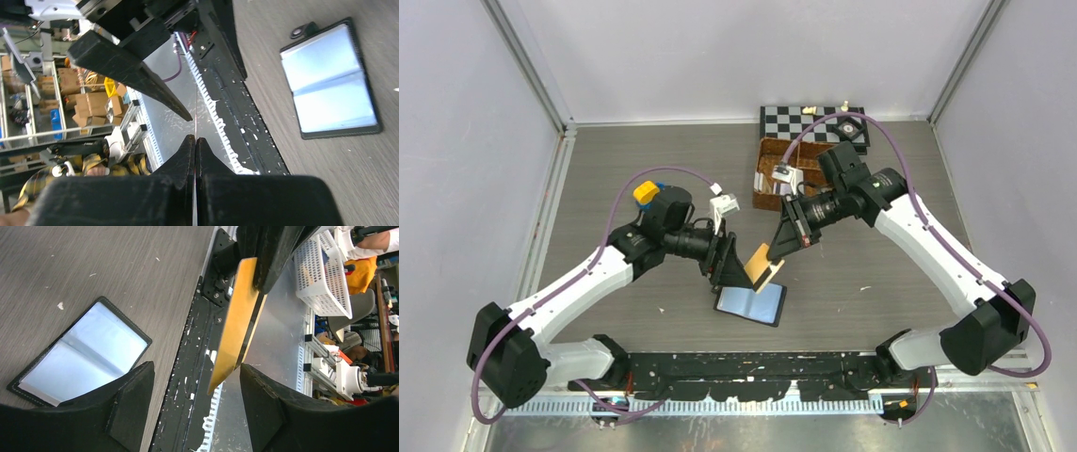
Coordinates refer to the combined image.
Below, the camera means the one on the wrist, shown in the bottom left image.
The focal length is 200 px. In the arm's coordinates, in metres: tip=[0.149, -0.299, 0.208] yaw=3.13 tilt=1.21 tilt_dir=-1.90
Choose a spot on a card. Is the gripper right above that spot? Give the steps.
Card: at (237, 320)
Where the gripper would land: (195, 364)
Gap right in the picture ≈ -0.008 m (measured parallel to the ground, though from here the point appears right of the landing spot)
Gap up in the picture ≈ 0.020 m
Picture right, in the arm's axes = (cos(yaw), sin(yaw)) = (cos(3.13), sin(3.13)) = (-1.000, 0.012)
Picture up, in the arm's axes = (-sin(yaw), cos(yaw)) = (-0.012, -1.000)
Move = gap right * picture right + gap up * picture up = -0.008 * (-1.000, 0.012) + 0.020 * (-0.012, -1.000) = (0.008, -0.020) m
Target = tip + move = (0.149, -0.299) + (0.008, -0.020) = (0.157, -0.319) m
Length of the move = sqrt(0.008^2 + (-0.020)^2) = 0.022 m
Lined up (within 0.02 m)? 0.022 >= 0.02, so no
